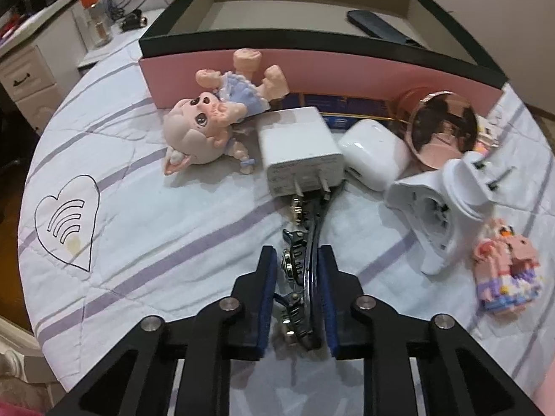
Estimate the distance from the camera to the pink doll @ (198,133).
12.8 centimeters
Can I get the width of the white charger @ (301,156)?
3.9 centimeters
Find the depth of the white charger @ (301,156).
13.0 centimeters
